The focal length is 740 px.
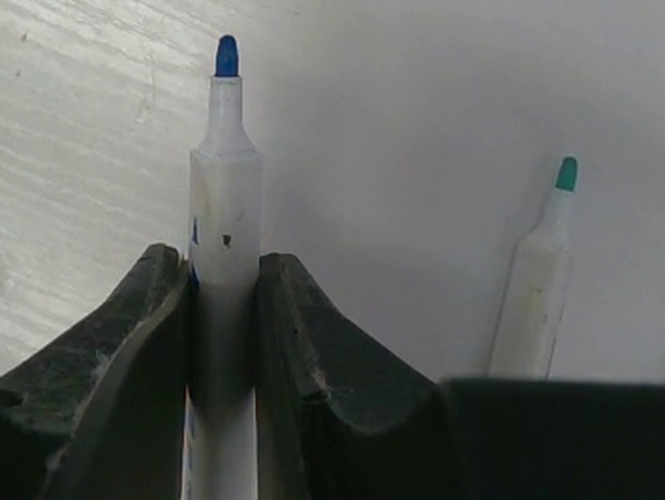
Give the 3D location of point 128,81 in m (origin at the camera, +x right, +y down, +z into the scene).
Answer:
(-0.046, -0.038, 0.161)

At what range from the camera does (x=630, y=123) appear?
0.566ft

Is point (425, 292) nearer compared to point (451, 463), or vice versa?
point (451, 463)

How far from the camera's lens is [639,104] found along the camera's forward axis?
172 mm

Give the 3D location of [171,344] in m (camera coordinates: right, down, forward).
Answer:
(-0.021, 0.013, 0.098)

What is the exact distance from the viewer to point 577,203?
6.85 inches

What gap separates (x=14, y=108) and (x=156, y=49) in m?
0.04

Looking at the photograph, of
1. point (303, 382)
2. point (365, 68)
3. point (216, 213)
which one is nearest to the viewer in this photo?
point (303, 382)

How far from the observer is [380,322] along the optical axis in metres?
0.18

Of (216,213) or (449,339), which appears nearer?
(216,213)

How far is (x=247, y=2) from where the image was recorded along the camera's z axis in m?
0.16

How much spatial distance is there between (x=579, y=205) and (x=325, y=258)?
5.8cm

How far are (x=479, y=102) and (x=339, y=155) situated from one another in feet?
0.11

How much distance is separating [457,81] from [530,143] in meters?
0.02

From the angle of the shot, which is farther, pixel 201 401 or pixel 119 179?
pixel 119 179

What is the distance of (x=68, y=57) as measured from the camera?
158 millimetres

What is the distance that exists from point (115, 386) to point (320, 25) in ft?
0.36

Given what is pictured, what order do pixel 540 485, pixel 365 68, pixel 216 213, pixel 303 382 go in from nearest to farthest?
1. pixel 540 485
2. pixel 303 382
3. pixel 216 213
4. pixel 365 68

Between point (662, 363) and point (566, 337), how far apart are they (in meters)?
0.02

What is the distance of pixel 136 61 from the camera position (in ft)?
0.53

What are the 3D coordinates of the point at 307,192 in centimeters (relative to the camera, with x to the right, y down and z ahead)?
(-0.6, -1.3, 16.9)

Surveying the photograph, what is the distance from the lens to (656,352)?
183mm

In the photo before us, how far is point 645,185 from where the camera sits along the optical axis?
0.576 feet
